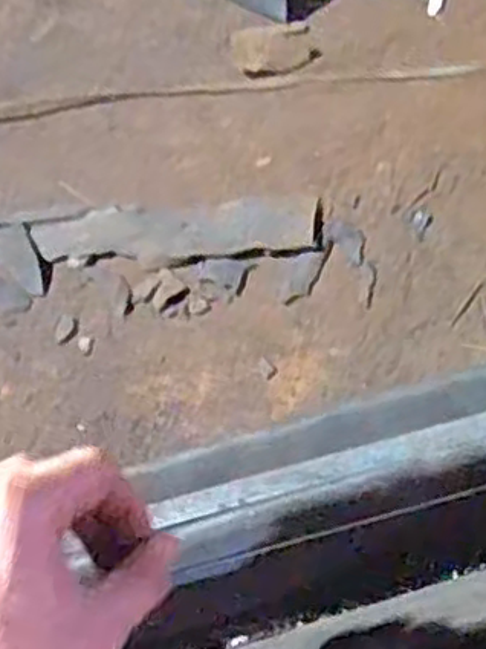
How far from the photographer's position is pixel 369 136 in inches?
38.72

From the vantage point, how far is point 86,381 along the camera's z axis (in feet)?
2.916

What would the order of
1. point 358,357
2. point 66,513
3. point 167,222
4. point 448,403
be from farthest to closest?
point 167,222 > point 358,357 > point 448,403 > point 66,513

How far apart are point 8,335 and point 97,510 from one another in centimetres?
62.0

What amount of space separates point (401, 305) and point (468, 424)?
376mm

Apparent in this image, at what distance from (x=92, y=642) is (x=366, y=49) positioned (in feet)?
2.798

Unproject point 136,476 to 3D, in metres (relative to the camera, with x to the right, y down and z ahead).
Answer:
(-0.058, 0.085, 0.513)

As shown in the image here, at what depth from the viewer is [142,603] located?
32.5 cm

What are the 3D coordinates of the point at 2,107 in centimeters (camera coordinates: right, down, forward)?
(-25.5, -22.5, 108.2)

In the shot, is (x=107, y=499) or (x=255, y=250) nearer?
(x=107, y=499)

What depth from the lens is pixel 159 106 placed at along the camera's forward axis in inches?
41.33

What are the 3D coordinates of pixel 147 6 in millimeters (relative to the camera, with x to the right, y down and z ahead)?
(-101, -344, 1113)

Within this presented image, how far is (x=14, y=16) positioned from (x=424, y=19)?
461 millimetres

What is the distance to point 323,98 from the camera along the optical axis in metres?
1.016

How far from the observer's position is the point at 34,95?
3.558 feet

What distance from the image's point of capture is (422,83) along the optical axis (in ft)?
3.299

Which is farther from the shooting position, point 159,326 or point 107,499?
point 159,326

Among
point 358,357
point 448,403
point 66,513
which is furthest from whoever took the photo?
point 358,357

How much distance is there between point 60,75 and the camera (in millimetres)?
1092

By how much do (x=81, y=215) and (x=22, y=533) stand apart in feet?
2.323

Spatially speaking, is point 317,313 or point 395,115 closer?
point 317,313

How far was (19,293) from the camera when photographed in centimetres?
93.3

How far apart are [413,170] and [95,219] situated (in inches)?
12.72
